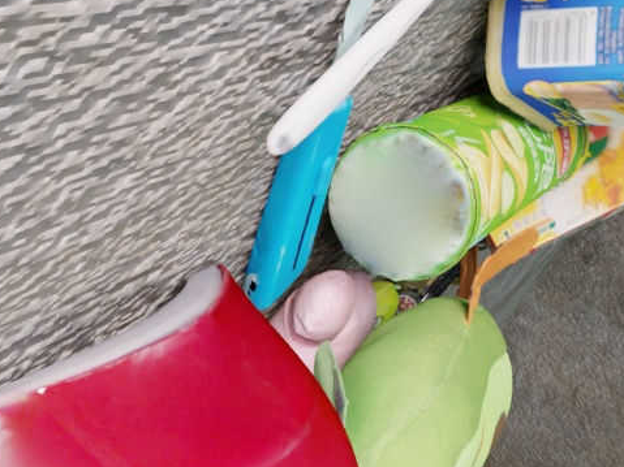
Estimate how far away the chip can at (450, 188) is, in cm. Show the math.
Edge pixels: (384, 278), (581, 127)
True span across the line of sight ≈ 12.9 cm
Apparent span = √((581 - 384)² + (278 - 127)²) = 248 px
Focal length ≈ 1200 px
Depth = focal length · true span / apparent span = 1200 · 12.9 / 248 = 62.4 cm
